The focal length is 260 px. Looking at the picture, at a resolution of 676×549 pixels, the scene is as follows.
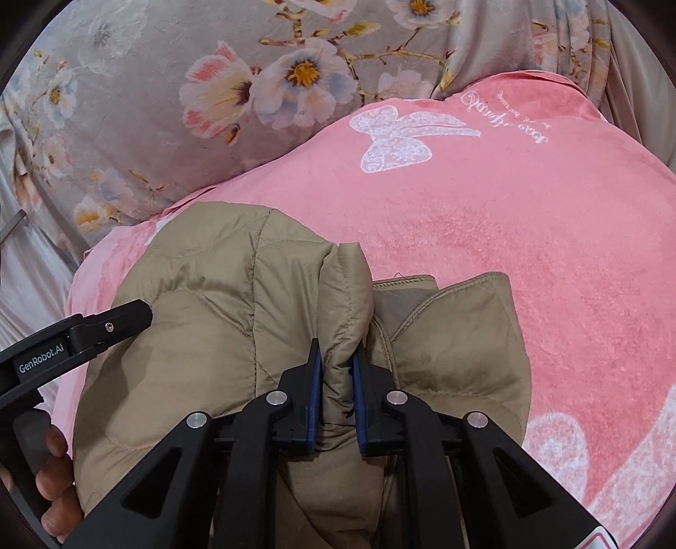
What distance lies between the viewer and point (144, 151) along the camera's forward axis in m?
0.429

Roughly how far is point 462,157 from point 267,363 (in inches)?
13.12

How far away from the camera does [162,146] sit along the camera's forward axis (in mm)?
436

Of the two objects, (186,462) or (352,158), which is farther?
(352,158)

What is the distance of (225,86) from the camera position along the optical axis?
1.203 ft

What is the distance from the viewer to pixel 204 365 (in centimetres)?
11.1

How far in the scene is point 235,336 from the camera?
0.405ft

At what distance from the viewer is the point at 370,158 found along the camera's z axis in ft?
1.188

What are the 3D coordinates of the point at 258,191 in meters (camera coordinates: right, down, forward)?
(-0.141, -0.158, 0.420)

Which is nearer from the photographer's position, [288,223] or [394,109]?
[288,223]

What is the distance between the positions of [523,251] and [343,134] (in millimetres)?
427

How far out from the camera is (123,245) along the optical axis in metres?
0.537

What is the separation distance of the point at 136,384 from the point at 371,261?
0.668 feet

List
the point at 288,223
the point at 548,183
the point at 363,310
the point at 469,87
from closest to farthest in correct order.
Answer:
the point at 363,310 < the point at 288,223 < the point at 548,183 < the point at 469,87

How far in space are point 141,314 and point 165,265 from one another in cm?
3.8

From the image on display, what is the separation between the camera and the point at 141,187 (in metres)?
0.519

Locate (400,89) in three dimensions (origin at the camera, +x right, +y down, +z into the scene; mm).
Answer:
(137, -438, 463)

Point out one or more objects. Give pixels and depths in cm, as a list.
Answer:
- tan quilted jacket (237, 338): 12.3 cm
